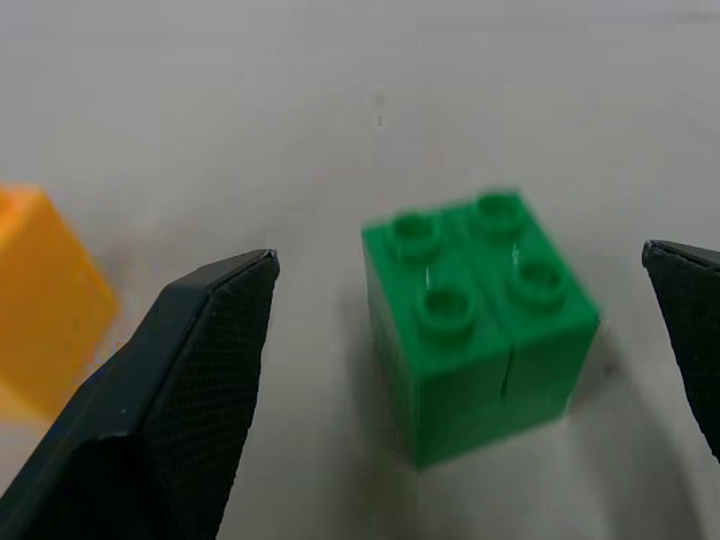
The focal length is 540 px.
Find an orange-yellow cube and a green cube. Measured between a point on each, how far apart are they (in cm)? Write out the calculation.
Orange-yellow cube: at (34, 303), depth ≈ 10.7 cm
Green cube: at (474, 317), depth ≈ 9.0 cm
Offset in the image plane ≈ 8.7 cm
Depth offset = 10.7 - 9.0 = 1.7 cm
Total distance = sqrt(offset in the image plane^2 + depth offset^2) = sqrt(8.7^2 + 1.7^2) = 8.9 cm
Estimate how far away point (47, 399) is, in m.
0.11
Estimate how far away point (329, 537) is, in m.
0.09
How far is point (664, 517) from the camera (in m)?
0.10
